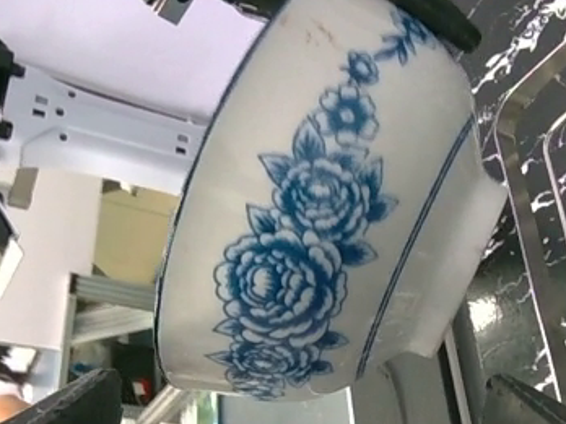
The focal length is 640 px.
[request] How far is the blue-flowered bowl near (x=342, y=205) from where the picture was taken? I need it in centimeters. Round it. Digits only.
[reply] 12
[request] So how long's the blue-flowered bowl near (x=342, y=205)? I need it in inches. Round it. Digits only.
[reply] 4
